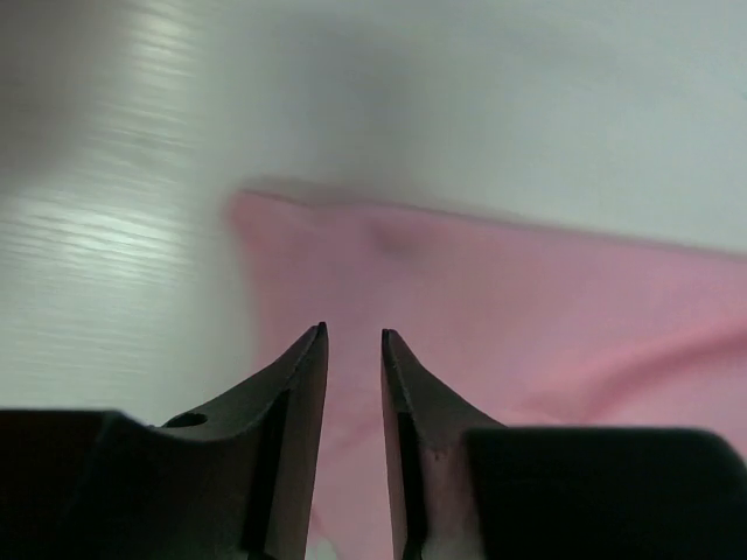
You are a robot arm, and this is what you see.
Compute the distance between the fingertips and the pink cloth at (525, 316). The Euclidean distance from the gripper fingertips to the pink cloth at (525, 316) is 14.2 centimetres.
